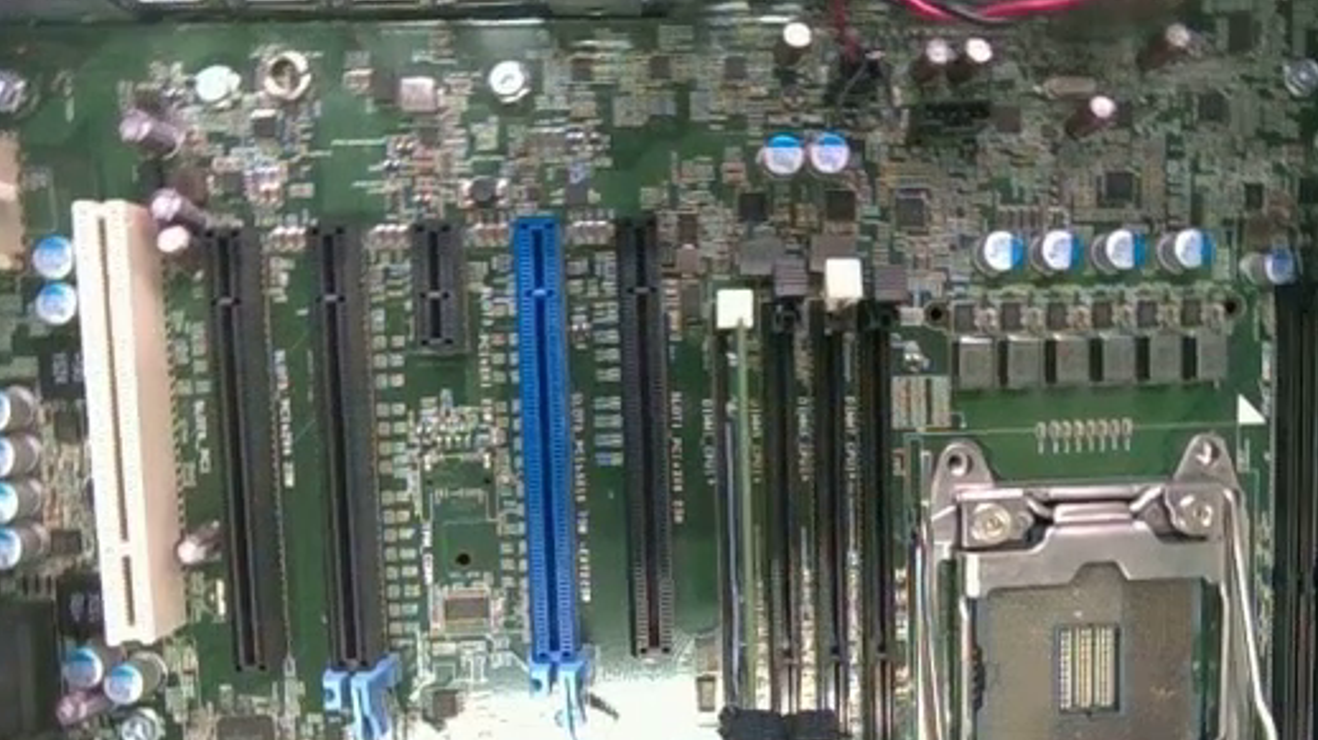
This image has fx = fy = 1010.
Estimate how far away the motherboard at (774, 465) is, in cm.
21.5
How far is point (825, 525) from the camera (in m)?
0.22
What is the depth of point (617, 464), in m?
0.21
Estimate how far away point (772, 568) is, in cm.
21.7
